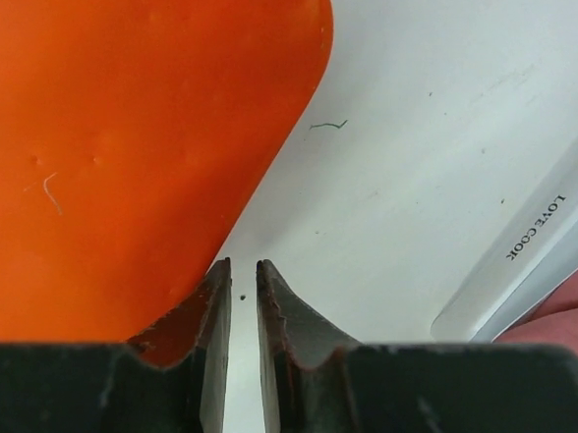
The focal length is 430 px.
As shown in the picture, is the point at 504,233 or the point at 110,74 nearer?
the point at 110,74

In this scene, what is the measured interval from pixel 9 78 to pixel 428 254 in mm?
204

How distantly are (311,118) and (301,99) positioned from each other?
0.013m

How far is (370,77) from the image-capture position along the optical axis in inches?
7.19

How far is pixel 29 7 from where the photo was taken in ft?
0.412

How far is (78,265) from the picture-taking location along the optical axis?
0.158 m

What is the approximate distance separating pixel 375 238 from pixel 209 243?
8.5 cm

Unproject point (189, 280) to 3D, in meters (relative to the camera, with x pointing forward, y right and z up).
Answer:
(0.178, -0.043, -0.027)

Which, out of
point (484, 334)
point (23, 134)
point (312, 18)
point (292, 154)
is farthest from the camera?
point (484, 334)

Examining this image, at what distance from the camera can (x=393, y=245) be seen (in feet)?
0.729

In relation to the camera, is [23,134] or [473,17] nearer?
[23,134]

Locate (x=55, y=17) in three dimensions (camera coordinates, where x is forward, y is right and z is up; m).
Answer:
(0.128, -0.074, 0.063)

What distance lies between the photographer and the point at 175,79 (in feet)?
0.471

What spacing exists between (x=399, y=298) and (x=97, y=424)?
22.2cm

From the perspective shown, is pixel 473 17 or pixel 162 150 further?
pixel 473 17

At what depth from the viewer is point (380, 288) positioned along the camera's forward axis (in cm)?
23.1

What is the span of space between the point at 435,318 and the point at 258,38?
0.187m

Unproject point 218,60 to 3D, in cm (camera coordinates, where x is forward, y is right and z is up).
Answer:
(14.6, -2.5, 5.4)

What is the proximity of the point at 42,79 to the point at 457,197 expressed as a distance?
0.631ft

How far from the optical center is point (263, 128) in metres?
0.164

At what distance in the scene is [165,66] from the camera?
14.1 cm

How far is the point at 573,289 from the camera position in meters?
0.271

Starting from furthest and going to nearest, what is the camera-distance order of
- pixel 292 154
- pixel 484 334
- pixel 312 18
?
pixel 484 334 → pixel 292 154 → pixel 312 18
